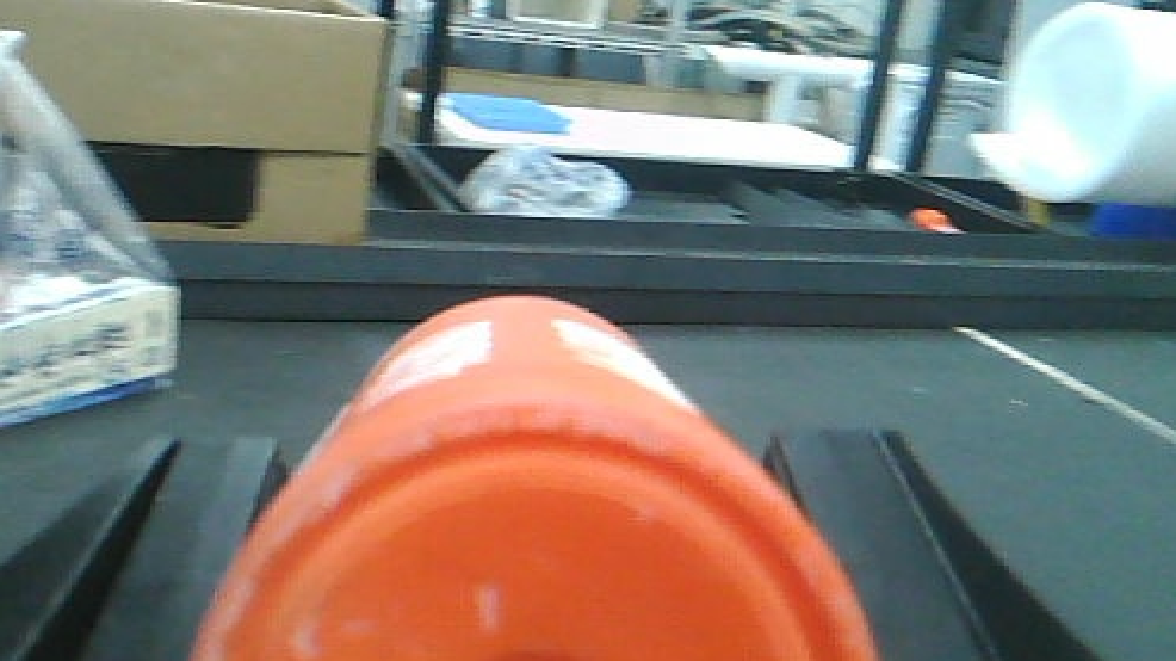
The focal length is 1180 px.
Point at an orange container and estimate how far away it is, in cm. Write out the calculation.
Position in the image: (535, 585)
Opposite edges: (242, 547), (828, 547)
Apparent size = 828 - 242 = 586 px
Real size ≈ 4.0 cm
Depth = focal length * real size / apparent size = 1180 * 4.0 / 586 = 8.1 cm
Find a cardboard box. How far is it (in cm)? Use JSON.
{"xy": [103, 99], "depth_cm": 97.1}
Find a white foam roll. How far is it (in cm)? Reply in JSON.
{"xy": [1139, 108], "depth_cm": 179.5}
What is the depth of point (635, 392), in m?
0.090
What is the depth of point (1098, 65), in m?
1.892
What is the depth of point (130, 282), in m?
0.846
